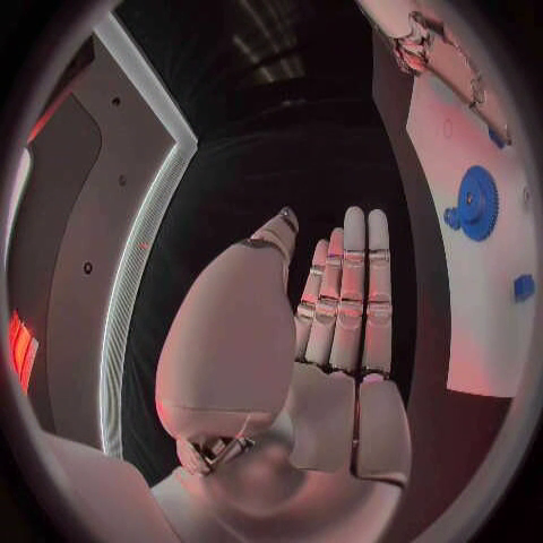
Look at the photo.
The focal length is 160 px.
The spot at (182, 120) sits 1.093 m from the camera.
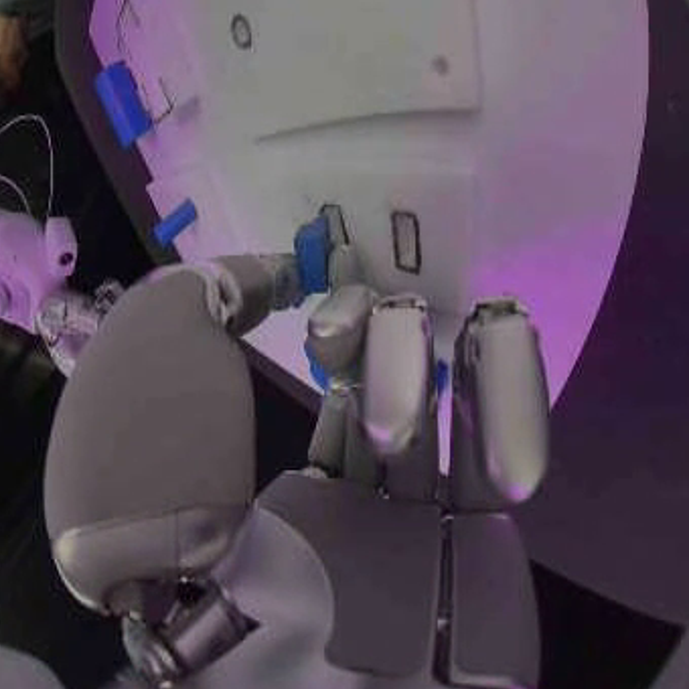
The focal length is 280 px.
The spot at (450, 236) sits 0.097 m from the camera.
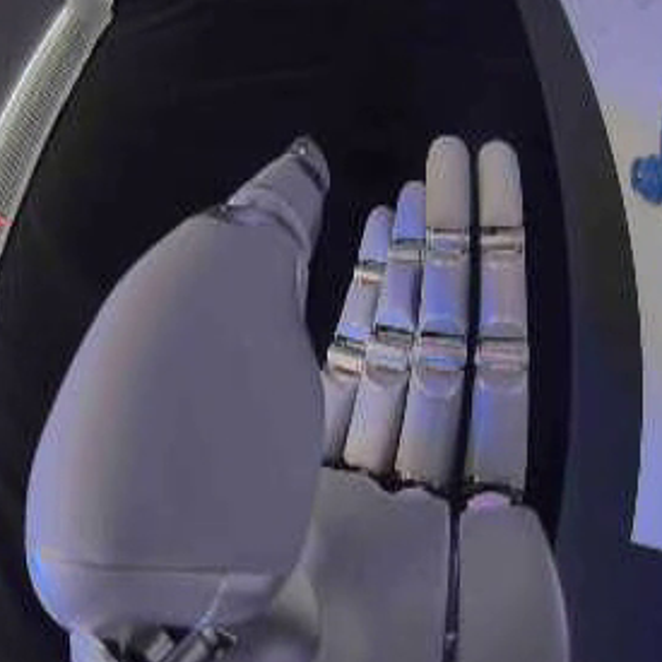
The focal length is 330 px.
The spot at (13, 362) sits 0.696 m from the camera.
